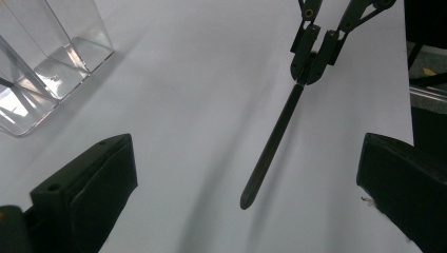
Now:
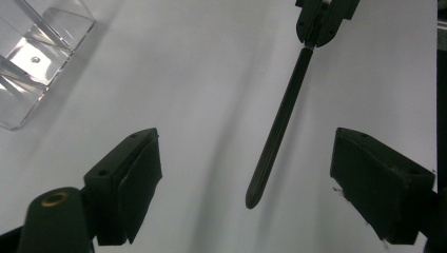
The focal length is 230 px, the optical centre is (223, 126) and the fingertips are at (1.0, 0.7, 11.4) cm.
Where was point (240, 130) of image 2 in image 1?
[239, 152]
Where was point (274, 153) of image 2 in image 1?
[267, 165]
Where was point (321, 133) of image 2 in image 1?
[310, 157]
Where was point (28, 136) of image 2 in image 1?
[32, 144]
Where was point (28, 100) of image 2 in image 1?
[39, 112]
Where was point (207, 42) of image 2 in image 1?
[213, 76]
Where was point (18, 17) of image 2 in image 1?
[49, 40]
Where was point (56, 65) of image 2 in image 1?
[71, 84]
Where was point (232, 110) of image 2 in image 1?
[233, 134]
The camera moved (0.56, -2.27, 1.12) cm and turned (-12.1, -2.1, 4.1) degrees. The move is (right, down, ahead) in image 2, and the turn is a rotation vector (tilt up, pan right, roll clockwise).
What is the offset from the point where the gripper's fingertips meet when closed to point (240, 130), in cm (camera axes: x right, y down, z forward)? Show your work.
In image 1: (239, 152)
Lens distortion: small
Corrected for the turn = (239, 152) rotated by (12.1, 2.1, -4.1) degrees = (248, 102)
Shift in y = 102 - 130 = -28 px
Pixels from centre = 102 - 126 = -24 px
Depth = (focal length · move down - pixels from centre · move ahead) / shift = (230 · (-2.27) - (-24) · 1.12) / (-28) = (-522.1 - (-26.88)) / (-28) = -495.22 / (-28) = 17.7 cm
Right of the camera = (x - centre x) · depth / focal length = (240 - 223) · 17.7 / 230 = 1.3 cm
Down from the camera = (y - centre y) · depth / focal length = (130 - 126) · 17.7 / 230 = 0.3 cm
From the fingertips = (right, down, depth) - fingertips = (1.3, 0.3, 17.7) - (1.0, 0.7, 11.4) = (0.3, -0.4, 6.3) cm
Between the fingers? no
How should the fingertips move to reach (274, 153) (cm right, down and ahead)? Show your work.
In image 1: (267, 165)
Lens distortion: small
Corrected for the turn = (267, 165) rotated by (12.1, 2.1, -4.1) degrees = (276, 113)
Shift in y = 113 - 153 = -40 px
Pixels from centre = 113 - 126 = -13 px
Depth = (focal length · move down - pixels from centre · move ahead) / shift = (230 · (-2.27) - (-13) · 1.12) / (-40) = (-522.1 - (-14.56)) / (-40) = -507.54 / (-40) = 12.7 cm
Right of the camera = (x - centre x) · depth / focal length = (274 - 223) · 12.7 / 230 = 2.8 cm
Down from the camera = (y - centre y) · depth / focal length = (153 - 126) · 12.7 / 230 = 1.5 cm
From the fingertips = (right, down, depth) - fingertips = (2.8, 1.5, 12.7) - (1.0, 0.7, 11.4) = (1.8, 0.8, 1.3) cm
Between the fingers? maybe
